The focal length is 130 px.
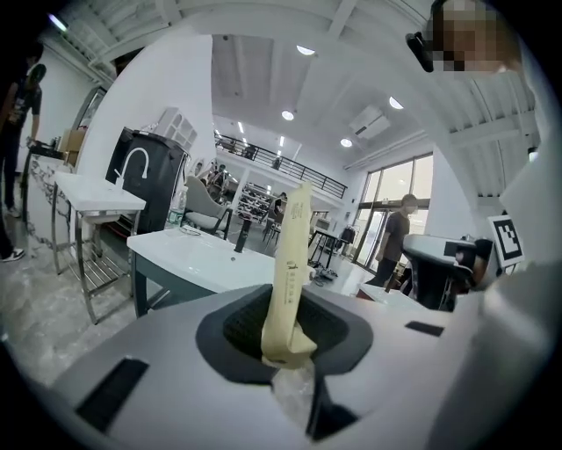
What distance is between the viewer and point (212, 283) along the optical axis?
329 mm

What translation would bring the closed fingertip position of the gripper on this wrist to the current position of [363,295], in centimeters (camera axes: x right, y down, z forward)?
(55.9, 44.8, 64.9)

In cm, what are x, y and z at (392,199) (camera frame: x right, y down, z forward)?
(403.0, -87.8, 397.7)

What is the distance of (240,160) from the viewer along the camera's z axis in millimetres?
5497

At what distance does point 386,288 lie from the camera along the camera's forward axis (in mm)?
834

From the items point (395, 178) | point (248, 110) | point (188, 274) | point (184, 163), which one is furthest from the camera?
point (248, 110)

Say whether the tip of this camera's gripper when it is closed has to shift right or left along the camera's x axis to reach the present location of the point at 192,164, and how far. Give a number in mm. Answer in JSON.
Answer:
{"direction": "left", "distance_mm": 2239}

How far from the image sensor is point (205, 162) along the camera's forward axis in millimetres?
3427

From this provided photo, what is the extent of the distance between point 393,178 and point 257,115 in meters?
6.336

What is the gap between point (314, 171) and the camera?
6087 millimetres

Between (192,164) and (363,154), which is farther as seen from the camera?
(363,154)

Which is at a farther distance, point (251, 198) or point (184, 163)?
point (251, 198)

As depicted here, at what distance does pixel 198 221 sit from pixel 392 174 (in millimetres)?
6370

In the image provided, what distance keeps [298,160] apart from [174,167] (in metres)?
5.981

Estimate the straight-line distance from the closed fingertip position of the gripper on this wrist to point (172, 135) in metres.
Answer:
2.958

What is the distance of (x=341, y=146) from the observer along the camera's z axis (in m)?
5.417

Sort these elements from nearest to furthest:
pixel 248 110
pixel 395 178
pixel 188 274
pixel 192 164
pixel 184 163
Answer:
pixel 188 274
pixel 184 163
pixel 192 164
pixel 395 178
pixel 248 110

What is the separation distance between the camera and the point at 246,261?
571 millimetres

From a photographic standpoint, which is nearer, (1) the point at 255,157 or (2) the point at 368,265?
(2) the point at 368,265

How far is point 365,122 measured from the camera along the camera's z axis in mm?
3648

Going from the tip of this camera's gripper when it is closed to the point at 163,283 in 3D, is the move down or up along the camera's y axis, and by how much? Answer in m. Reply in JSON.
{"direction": "down", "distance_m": 0.137}

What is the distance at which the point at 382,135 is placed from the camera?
391.4 centimetres

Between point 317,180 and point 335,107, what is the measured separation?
3283 mm

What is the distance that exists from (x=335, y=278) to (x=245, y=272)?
7.270ft

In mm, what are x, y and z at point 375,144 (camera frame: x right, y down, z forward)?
(3996, -3354, 4462)

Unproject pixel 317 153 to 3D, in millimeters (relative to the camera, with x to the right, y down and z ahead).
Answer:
(1785, -3485, 6046)

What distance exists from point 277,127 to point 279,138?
56.2 cm
